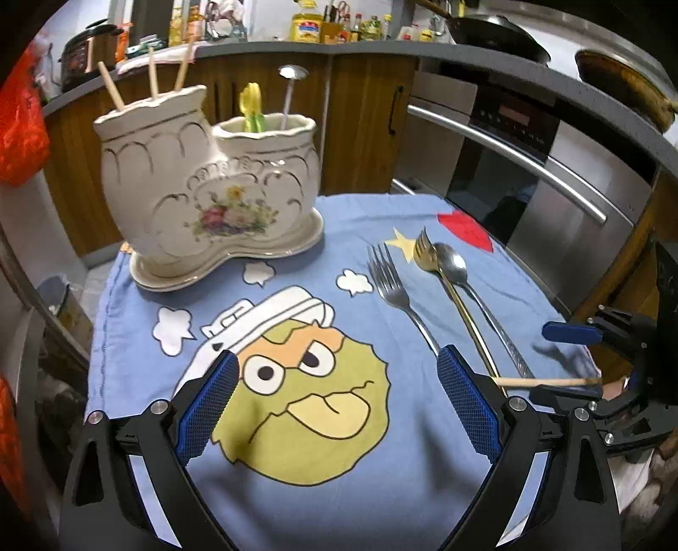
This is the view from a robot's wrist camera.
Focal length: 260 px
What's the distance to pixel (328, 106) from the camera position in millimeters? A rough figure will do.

893 mm

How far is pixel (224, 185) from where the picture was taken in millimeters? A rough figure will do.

155 mm

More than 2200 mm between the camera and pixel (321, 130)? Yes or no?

no

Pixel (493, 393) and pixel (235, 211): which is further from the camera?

pixel (235, 211)

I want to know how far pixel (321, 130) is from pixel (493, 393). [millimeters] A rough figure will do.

1131 mm

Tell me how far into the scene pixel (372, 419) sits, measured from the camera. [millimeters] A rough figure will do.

143 mm

